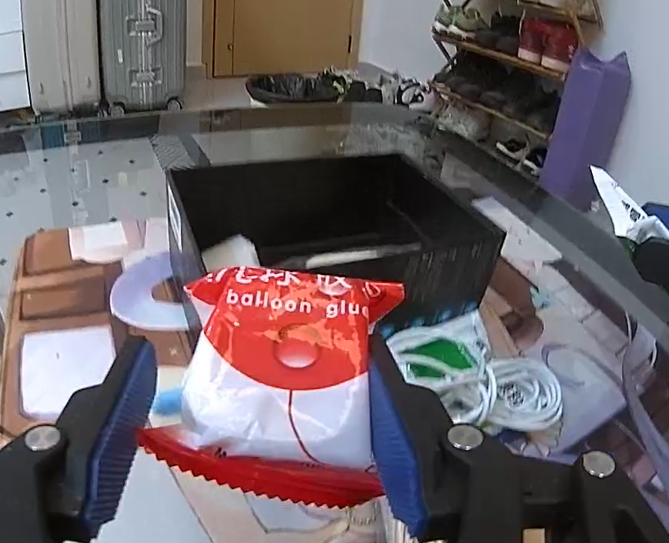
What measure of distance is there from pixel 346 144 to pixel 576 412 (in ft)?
1.391

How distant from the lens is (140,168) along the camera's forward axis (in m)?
0.445

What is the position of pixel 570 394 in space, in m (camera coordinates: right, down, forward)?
(0.153, 0.081, 0.270)

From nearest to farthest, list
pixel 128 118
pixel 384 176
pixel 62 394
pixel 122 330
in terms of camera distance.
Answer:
pixel 62 394
pixel 122 330
pixel 384 176
pixel 128 118

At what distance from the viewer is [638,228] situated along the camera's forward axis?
16.3 cm

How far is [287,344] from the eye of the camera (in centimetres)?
11.3

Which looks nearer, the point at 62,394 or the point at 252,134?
the point at 62,394

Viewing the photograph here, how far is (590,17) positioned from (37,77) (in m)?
2.067

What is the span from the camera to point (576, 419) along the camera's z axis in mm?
254

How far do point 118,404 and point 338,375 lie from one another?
1.97 inches

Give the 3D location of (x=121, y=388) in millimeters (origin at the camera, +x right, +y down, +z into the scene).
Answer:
(-43, 25, 89)

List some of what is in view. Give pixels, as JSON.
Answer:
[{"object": "open black box", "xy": [421, 244]}]

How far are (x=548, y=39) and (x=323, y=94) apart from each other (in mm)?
814

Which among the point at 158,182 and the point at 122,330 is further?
the point at 158,182

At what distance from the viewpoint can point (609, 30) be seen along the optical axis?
1.310m

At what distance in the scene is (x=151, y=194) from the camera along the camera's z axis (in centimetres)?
40.2

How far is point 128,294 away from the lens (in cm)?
28.5

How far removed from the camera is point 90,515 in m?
0.061
